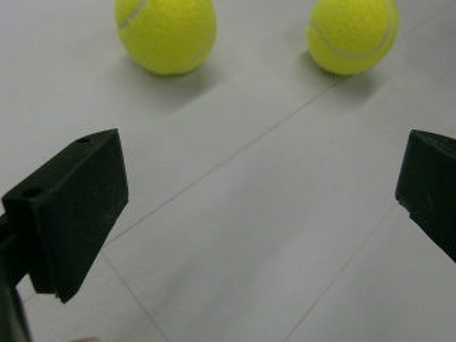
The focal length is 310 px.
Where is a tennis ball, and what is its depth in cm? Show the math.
Pixel: (167, 27)
Edge pixels: (120, 37), (214, 37)
Span in pixels = 214 - 120 = 94 px
Real span ≈ 5.9 cm
Depth = focal length * real span / span in pixels = 310 * 5.9 / 94 = 19.5 cm
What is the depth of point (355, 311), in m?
0.16
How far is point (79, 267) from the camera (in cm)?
7.3
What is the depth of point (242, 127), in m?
0.21
